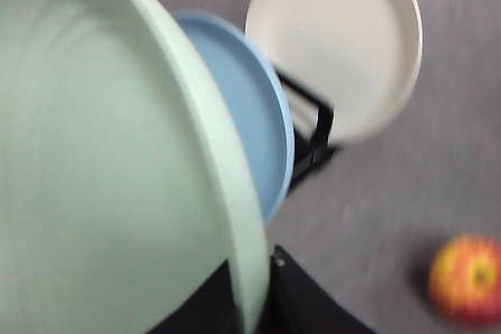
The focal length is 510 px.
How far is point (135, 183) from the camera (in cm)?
17.0
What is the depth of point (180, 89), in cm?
10.3
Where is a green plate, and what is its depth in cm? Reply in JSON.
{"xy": [111, 193], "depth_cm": 18.0}
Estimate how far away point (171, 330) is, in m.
0.09
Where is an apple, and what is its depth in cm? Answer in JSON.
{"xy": [478, 276], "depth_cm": 38.8}
